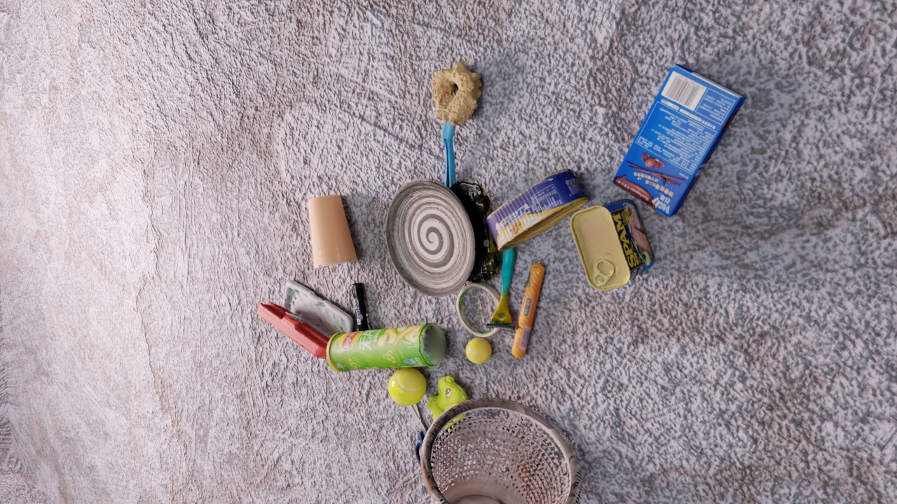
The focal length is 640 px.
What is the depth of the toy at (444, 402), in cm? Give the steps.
Opposite edges: (450, 374), (446, 428)
True size parallel to the image plane ≈ 9.0 cm
Size in pixels = √((450 − 446)² + (428 − 374)²) = 54 px
Distance = focal length × true size / size in pixels = 640 × 9.0 / 54 = 106.7 cm
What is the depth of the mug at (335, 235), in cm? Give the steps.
Opposite edges: (322, 196), (335, 263)
True size parallel to the image plane ≈ 12.3 cm
Size in pixels = √((335 − 322)² + (263 − 196)²) = 68 px
Distance = focal length × true size / size in pixels = 640 × 12.3 / 68 = 115.8 cm
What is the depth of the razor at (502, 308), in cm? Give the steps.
Opposite edges: (503, 251), (502, 328)
True size parallel to the image plane ≈ 11.4 cm
Size in pixels = √((503 − 502)² + (328 − 251)²) = 77 px
Distance = focal length × true size / size in pixels = 640 × 11.4 / 77 = 94.8 cm
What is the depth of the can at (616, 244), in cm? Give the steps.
Opposite edges: (595, 205), (622, 286)
True size parallel to the image plane ≈ 10.5 cm
Size in pixels = √((622 − 595)² + (286 − 205)²) = 85 px
Distance = focal length × true size / size in pixels = 640 × 10.5 / 85 = 79.1 cm
